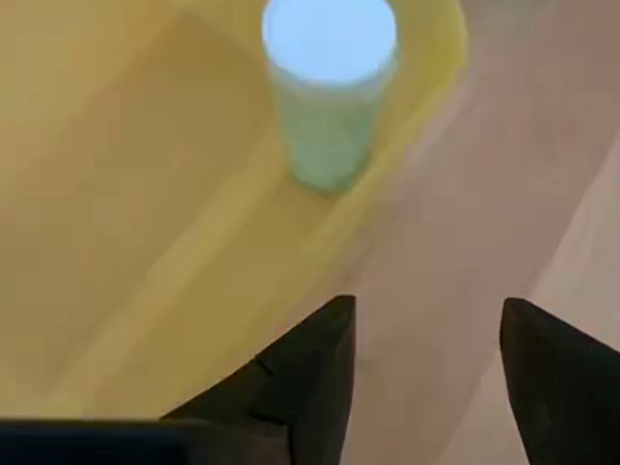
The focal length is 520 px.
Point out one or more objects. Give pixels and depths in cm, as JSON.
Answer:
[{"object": "white-capped bottle", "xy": [326, 78], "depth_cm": 9.7}, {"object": "yellow bin", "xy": [55, 180], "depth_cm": 15.8}]

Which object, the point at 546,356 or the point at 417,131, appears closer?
the point at 546,356

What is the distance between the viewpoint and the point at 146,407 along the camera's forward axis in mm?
137

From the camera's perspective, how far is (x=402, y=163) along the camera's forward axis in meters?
0.157

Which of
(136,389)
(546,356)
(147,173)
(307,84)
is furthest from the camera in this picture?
(147,173)

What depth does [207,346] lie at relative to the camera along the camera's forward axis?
140 millimetres

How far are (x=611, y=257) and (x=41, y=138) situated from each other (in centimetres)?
17.3

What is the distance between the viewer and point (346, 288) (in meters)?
0.146

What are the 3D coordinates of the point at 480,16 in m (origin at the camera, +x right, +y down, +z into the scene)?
(0.059, -0.075, 0.175)

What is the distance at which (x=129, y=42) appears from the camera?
17.2 cm

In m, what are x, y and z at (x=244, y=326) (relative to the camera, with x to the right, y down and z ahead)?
(-0.017, 0.025, 0.141)

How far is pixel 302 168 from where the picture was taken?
14.5 cm

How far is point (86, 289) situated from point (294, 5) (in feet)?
0.302

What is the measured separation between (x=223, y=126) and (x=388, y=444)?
0.103 m

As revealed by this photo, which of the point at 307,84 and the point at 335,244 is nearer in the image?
the point at 307,84

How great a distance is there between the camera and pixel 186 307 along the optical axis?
0.143m

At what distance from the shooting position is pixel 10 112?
0.541 feet

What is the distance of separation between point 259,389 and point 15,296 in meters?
0.106
